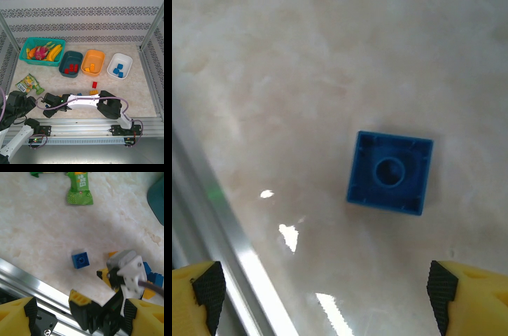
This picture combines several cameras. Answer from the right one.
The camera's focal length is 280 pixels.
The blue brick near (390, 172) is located 5.2 cm from the end effector's fingertips.
